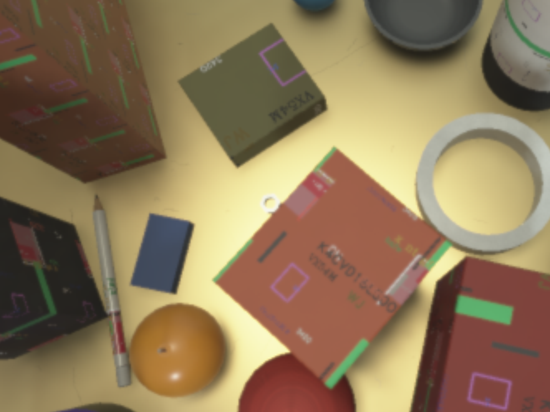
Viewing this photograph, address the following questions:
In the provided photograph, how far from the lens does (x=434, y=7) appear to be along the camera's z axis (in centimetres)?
47.1

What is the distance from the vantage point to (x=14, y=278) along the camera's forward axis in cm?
36.3

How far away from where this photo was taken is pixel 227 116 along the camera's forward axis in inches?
17.83

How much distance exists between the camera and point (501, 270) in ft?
0.942

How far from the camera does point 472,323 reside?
284 mm

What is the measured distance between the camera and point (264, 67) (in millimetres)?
457

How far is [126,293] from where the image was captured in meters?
0.466
